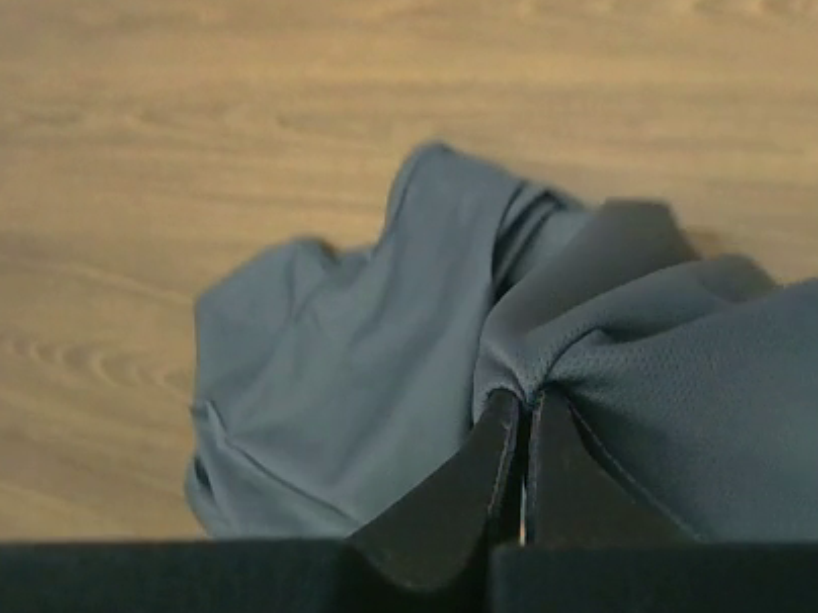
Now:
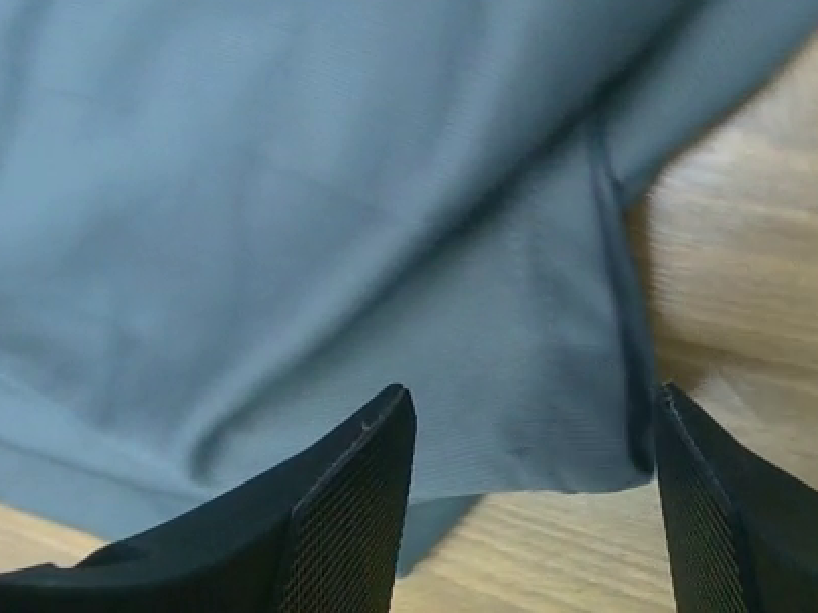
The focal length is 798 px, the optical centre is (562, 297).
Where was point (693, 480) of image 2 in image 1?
on the gripper
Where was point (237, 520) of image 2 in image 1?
on the gripper
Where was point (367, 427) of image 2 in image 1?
on the gripper
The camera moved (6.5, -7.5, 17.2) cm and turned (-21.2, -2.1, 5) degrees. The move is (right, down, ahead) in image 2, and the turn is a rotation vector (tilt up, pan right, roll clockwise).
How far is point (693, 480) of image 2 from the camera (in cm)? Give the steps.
Same point in image 1: it moves with the camera, so can't triangulate
Depth ≈ 10.7 cm
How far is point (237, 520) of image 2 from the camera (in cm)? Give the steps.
Same point in image 1: it moves with the camera, so can't triangulate
Depth ≈ 8.6 cm
